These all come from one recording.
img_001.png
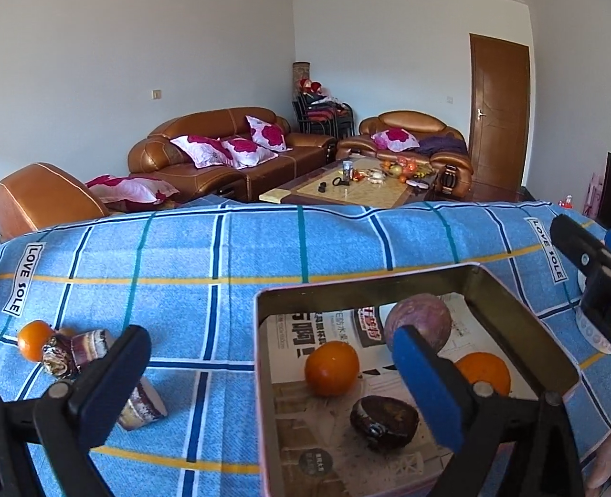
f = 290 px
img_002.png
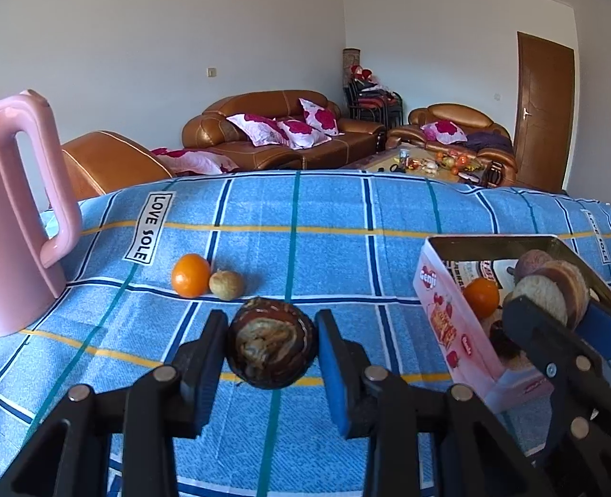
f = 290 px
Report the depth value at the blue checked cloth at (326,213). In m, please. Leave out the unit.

0.31

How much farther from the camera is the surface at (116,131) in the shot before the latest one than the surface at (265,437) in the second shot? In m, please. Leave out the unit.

1.77

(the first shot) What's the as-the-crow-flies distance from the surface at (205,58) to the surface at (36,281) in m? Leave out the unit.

3.15

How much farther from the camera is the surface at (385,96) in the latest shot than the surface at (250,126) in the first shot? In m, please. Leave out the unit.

0.58

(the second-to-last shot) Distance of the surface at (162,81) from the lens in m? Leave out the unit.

2.14

